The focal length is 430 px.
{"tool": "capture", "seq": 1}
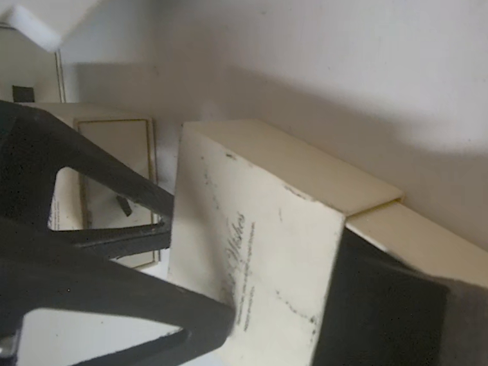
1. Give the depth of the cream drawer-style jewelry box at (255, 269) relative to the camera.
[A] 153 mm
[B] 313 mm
[A]
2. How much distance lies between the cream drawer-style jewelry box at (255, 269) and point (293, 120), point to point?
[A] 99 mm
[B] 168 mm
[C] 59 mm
[C]
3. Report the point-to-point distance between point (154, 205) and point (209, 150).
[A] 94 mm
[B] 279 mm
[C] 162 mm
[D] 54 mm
[D]
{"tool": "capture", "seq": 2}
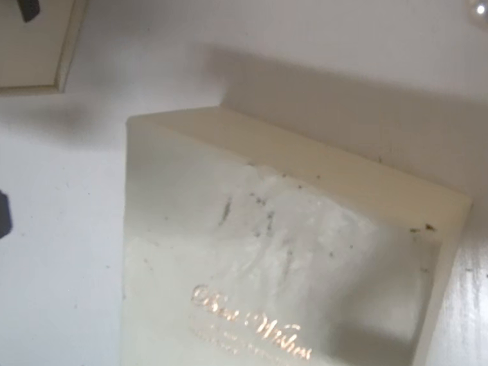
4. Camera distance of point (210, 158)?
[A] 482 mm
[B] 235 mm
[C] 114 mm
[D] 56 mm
[C]
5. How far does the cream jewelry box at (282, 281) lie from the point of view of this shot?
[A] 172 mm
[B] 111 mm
[B]
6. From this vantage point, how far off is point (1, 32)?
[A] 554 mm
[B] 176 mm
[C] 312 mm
[B]
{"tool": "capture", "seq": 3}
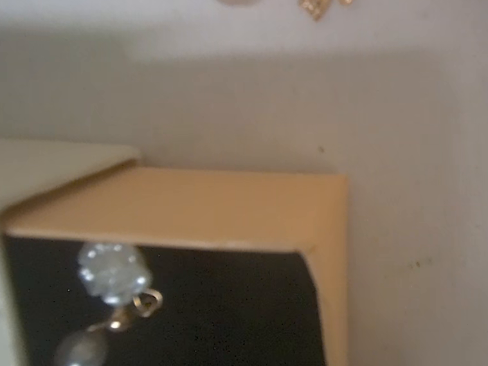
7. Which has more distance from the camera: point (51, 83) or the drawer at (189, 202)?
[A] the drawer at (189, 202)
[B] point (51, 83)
[B]
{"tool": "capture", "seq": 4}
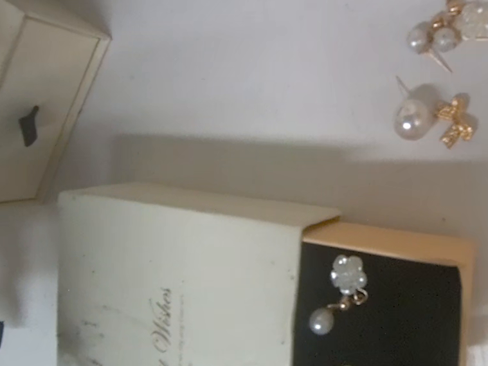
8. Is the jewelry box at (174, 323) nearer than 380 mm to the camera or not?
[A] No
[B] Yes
[B]
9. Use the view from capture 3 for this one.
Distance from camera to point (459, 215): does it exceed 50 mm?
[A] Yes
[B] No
[A]
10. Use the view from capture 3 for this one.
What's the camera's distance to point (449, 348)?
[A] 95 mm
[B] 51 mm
[A]
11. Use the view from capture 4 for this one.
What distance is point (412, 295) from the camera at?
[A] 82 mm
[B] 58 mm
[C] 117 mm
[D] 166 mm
[C]
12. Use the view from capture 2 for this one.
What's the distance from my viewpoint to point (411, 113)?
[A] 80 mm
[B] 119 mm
[B]
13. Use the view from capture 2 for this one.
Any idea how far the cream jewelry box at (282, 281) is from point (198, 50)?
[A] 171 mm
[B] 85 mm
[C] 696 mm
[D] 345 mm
[B]
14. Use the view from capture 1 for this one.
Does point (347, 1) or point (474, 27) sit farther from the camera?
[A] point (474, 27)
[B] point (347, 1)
[B]
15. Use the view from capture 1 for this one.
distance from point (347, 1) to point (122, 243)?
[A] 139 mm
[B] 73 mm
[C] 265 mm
[A]
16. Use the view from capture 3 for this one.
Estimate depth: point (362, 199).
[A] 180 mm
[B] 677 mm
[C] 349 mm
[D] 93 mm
[D]
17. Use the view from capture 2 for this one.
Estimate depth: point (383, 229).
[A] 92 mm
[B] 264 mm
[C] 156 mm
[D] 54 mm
[A]
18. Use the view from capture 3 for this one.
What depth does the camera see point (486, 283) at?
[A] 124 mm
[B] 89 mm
[B]
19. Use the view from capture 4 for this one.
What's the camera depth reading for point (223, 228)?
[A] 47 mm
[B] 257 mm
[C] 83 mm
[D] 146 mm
[D]
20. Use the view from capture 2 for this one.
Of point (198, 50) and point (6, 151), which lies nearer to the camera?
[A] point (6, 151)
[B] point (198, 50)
[B]
